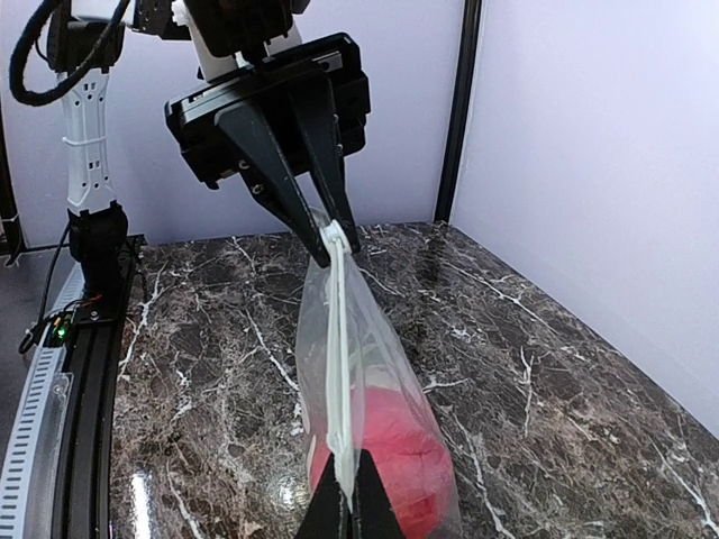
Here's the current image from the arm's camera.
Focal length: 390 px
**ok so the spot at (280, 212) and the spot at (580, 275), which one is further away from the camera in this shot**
The spot at (580, 275)

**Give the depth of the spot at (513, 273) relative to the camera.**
About 72.2 centimeters

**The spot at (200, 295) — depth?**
About 55.8 centimeters

